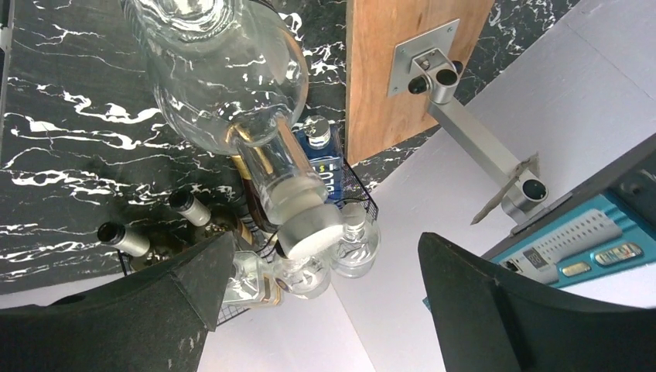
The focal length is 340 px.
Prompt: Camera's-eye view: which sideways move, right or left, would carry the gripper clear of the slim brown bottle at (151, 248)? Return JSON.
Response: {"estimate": "right"}

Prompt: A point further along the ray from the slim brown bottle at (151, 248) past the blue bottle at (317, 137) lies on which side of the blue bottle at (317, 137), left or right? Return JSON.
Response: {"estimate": "right"}

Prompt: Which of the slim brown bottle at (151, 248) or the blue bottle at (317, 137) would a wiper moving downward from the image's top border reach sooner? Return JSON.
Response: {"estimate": "the blue bottle"}

